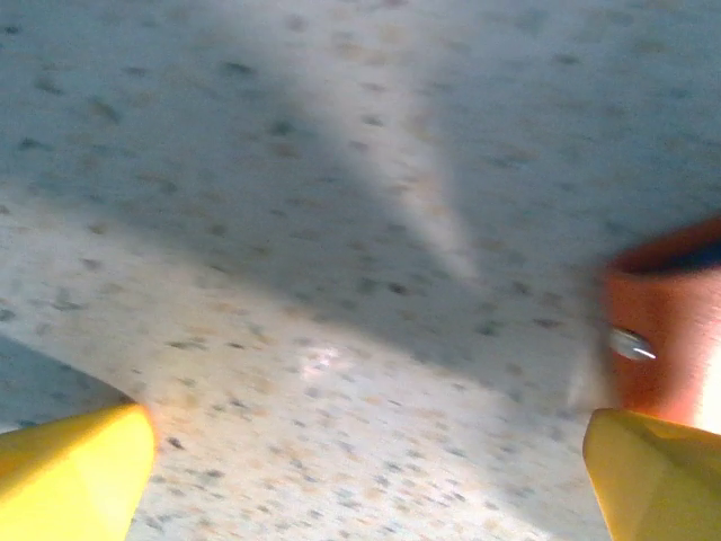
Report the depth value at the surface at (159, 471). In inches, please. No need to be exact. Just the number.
4
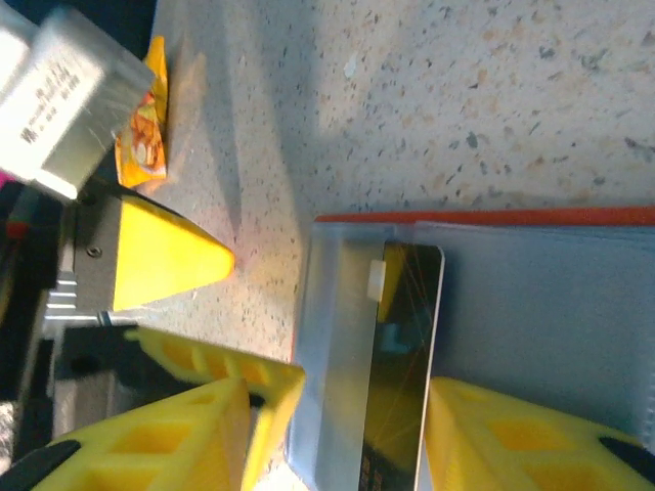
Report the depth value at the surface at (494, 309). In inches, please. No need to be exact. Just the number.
4
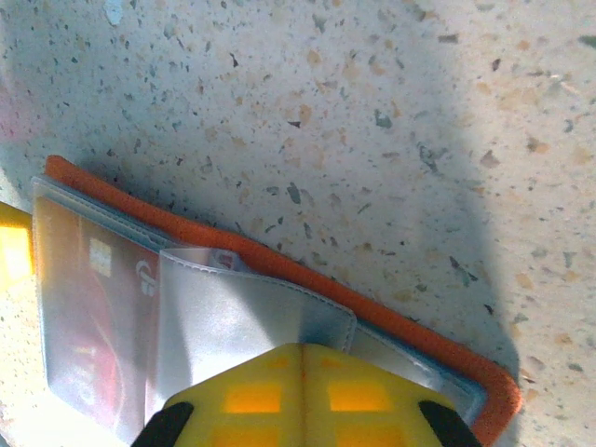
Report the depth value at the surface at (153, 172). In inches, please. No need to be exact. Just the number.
4
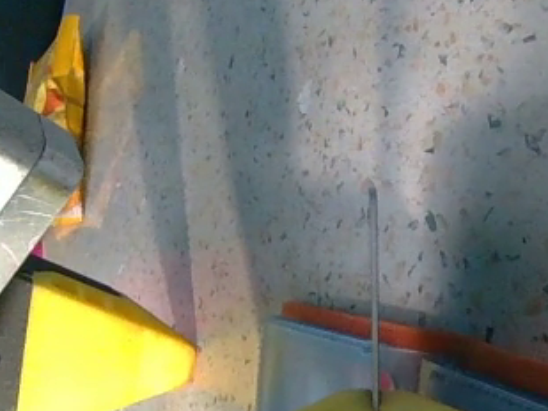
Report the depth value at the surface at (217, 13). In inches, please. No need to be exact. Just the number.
11
